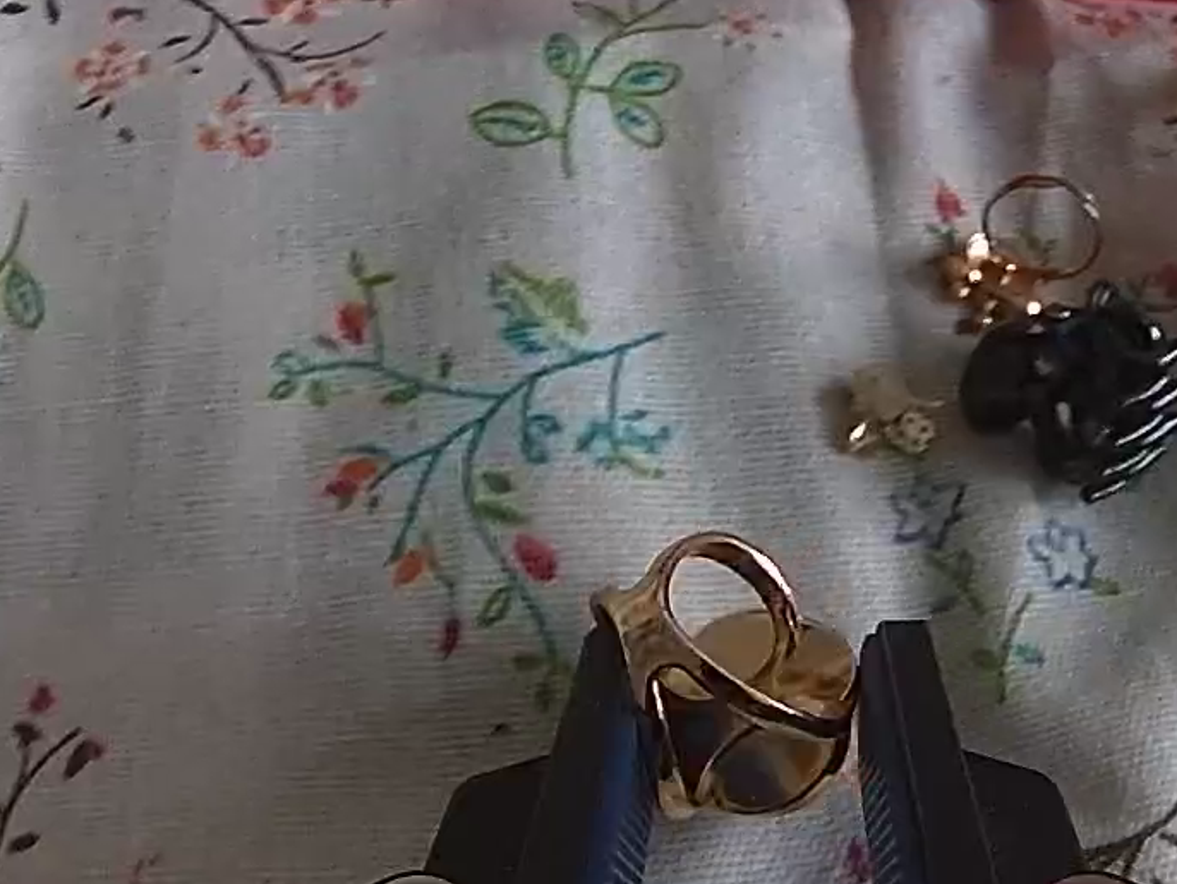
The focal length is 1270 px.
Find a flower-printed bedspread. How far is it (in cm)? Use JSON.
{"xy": [48, 381], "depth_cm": 13.1}
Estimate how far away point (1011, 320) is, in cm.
15.8
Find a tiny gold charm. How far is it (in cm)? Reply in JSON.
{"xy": [887, 412], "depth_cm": 15.1}
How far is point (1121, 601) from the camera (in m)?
0.143
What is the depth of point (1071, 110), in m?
0.176
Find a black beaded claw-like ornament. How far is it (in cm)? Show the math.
Location: (1097, 381)
Edges: (1002, 322), (1162, 449)
Size in pixels = sqrt((1162 - 1002)**2 + (449 - 322)**2) = 204 px
Actual size ~ 2.5 cm
Depth = focal length * actual size / size in pixels = 1270 * 2.5 / 204 = 15.6 cm
